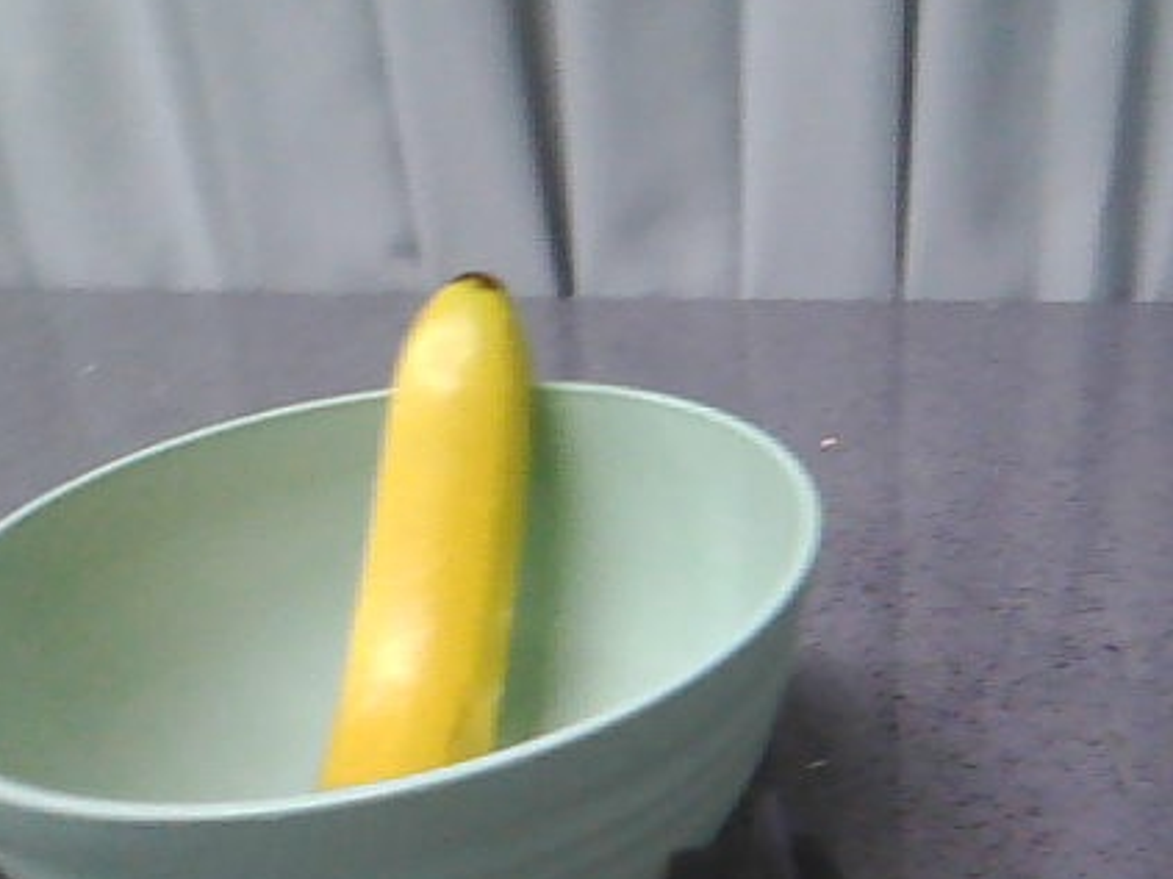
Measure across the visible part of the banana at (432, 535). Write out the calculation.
Real size ≈ 3.9 cm
Edge pixels: (369, 524), (519, 551)
Size in the image = √((519 − 369)² + (551 − 524)²) = 152 px
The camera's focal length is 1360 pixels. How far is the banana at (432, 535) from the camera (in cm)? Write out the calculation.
Distance = focal length × real size ÷ size in the image = 1360 × 3.9 ÷ 152 = 34.9 cm
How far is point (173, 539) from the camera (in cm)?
37.0
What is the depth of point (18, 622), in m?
0.33
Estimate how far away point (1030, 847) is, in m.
0.35
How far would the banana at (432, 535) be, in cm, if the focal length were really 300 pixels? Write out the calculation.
Distance = focal length × real size ÷ size in the image = 300 × 3.9 ÷ 152 = 7.7 cm
